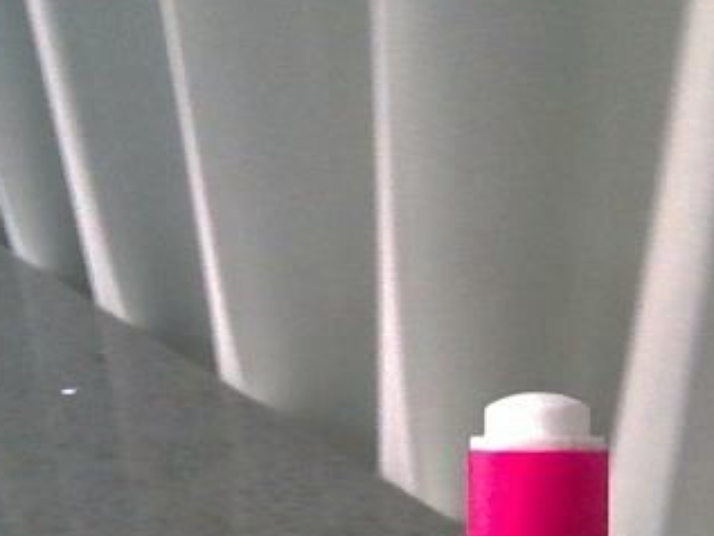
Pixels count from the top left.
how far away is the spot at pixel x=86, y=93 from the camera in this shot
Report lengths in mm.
around 601 mm
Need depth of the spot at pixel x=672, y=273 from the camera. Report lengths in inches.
around 11.7 in
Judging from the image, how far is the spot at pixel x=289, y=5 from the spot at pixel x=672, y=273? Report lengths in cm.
around 24.1 cm
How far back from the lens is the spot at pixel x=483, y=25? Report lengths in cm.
around 35.9 cm
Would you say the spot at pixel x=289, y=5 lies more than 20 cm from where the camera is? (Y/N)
Y
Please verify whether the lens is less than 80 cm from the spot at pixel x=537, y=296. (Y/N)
Y
